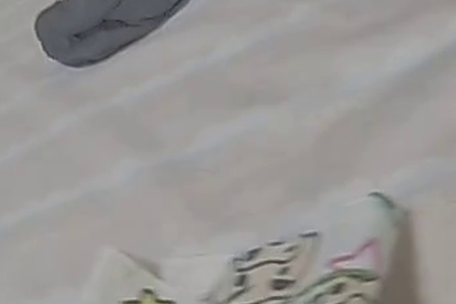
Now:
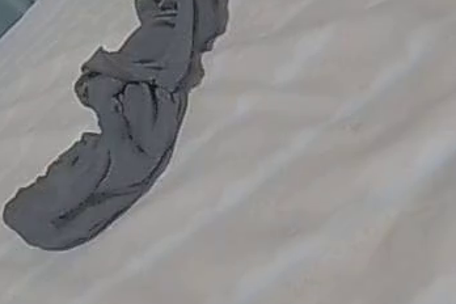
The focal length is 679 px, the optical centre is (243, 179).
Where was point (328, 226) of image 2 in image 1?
[288, 101]
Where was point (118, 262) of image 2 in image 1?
[112, 89]
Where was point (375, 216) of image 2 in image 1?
[330, 104]
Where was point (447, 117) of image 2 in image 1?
[431, 24]
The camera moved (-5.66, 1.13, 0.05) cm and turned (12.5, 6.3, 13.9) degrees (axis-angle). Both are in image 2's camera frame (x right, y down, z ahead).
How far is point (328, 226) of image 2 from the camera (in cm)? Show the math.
Same point in image 1: (288, 101)
Lens distortion: small
Without the rotation = (288, 101) rotated by (-12.5, -6.3, -13.9) degrees = (212, 249)
Shift in x = 212 - 328 = -116 px
Pixels from centre = 212 - 243 = -31 px
Depth = (focal length * move right - pixels from centre * move ahead) / shift = (679 * (-5.66) - (-31) * 0.05) / (-116) = (-3843.14 - (-1.55)) / (-116) = -3841.59 / (-116) = 33.1 cm
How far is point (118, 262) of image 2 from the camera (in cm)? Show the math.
Same point in image 1: (112, 89)
Lens distortion: small
Without the rotation = (112, 89) rotated by (-12.5, -6.3, -13.9) degrees = (33, 280)
Shift in x = 33 - 118 = -85 px
Pixels from centre = 33 - 243 = -210 px
Depth = (focal length * move right - pixels from centre * move ahead) / shift = (679 * (-5.66) - (-210) * 0.05) / (-85) = (-3843.14 - (-10.5)) / (-85) = -3832.64 / (-85) = 45.1 cm
